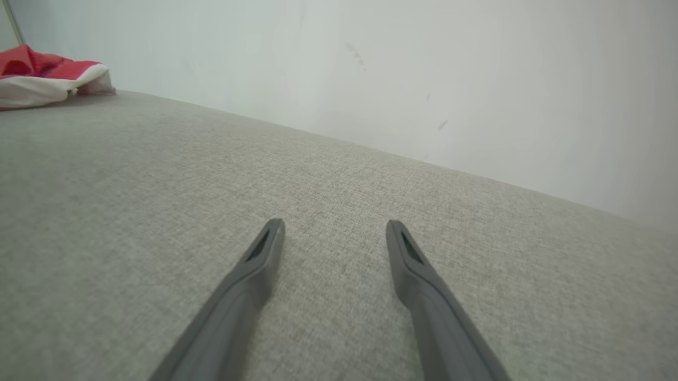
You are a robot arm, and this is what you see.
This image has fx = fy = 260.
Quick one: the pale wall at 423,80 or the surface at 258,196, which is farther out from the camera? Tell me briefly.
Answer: The pale wall at 423,80 is farther.
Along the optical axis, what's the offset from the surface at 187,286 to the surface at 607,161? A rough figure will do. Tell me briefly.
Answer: I'd say 0.23 m.
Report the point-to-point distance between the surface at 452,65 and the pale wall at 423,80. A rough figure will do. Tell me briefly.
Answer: Somewhere around 0.04 m.
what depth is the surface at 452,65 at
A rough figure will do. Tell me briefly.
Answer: About 0.35 m from the camera.
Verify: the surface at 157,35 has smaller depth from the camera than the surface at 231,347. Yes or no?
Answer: No.
